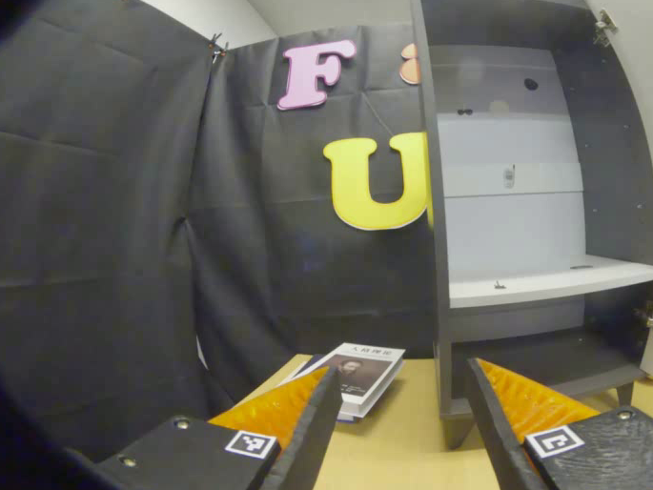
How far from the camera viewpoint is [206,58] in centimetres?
106.3

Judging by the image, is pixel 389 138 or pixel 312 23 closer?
pixel 389 138

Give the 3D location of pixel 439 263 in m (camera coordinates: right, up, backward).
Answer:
(0.146, -0.029, -0.374)

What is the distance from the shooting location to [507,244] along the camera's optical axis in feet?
2.009

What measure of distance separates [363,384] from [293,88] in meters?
1.114

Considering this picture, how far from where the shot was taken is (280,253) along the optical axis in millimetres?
1024

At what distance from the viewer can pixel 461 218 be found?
2.111ft

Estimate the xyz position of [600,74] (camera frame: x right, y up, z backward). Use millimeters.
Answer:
(550, 406, -339)

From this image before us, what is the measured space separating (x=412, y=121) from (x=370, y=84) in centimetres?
24.1

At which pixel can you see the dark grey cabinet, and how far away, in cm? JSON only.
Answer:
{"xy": [612, 188], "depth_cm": 40.8}

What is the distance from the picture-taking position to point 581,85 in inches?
16.94

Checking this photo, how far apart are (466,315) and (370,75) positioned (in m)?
0.967

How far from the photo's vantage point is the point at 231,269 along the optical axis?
106.1 centimetres

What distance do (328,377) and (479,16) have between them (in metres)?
0.780

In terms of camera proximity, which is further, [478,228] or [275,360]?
[275,360]

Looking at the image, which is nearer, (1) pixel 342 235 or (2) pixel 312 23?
(1) pixel 342 235

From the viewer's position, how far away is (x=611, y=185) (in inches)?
16.12

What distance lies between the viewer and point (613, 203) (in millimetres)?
411
